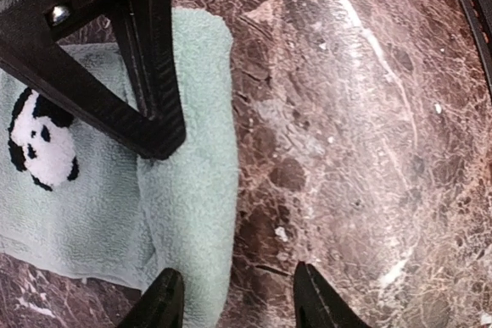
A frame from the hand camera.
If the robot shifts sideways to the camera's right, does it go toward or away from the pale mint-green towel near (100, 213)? away from
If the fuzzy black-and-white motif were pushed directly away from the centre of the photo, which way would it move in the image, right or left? left
